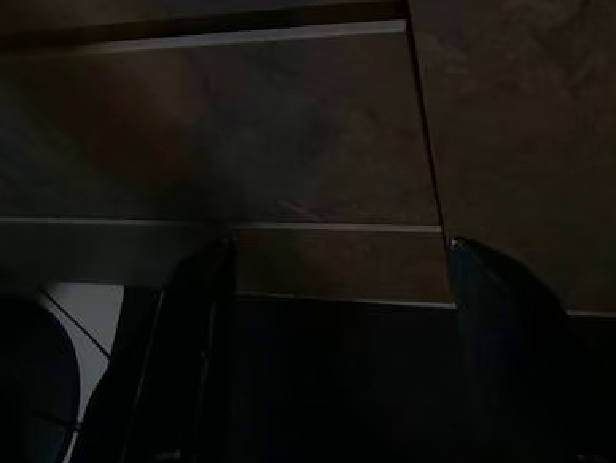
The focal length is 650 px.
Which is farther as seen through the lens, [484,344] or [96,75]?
[96,75]

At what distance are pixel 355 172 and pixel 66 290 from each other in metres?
0.676

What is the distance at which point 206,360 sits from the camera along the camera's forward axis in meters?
0.079

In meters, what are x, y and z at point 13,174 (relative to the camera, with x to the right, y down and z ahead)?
(-0.237, -0.046, 0.504)

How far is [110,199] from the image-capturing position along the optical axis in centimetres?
53.4

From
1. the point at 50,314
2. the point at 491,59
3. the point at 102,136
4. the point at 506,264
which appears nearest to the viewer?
the point at 506,264

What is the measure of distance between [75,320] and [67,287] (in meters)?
0.053

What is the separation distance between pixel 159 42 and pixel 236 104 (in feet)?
0.208

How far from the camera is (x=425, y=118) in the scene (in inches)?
13.51

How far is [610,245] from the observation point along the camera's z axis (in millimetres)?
494

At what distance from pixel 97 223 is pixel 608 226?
436mm

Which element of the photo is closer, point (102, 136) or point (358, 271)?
point (102, 136)

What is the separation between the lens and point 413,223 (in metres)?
0.498

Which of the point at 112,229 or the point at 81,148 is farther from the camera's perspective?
the point at 112,229

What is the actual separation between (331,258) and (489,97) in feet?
1.069

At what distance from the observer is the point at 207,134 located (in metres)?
0.393

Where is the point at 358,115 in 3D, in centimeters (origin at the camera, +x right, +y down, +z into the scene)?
(2.8, -6.4, 35.0)

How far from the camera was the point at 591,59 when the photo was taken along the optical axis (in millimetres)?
278

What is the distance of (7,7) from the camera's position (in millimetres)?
289

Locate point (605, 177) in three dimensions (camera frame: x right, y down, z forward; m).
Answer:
(0.178, -0.033, 0.385)

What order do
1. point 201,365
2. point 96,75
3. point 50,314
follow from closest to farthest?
point 201,365, point 96,75, point 50,314

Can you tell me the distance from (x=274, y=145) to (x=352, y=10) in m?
0.143

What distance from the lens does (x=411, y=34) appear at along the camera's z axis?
0.279m
